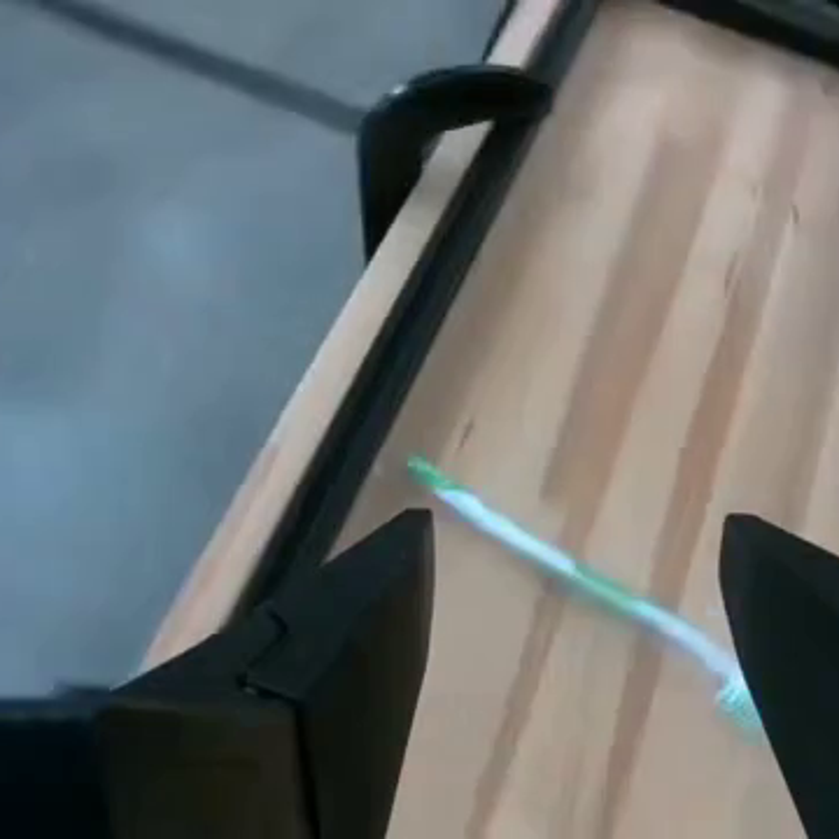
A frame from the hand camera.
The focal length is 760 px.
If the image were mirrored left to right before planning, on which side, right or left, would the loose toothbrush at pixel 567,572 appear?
left
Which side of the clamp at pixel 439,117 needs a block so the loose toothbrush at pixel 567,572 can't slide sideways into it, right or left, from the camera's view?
right
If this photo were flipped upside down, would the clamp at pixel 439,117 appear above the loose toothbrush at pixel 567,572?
no
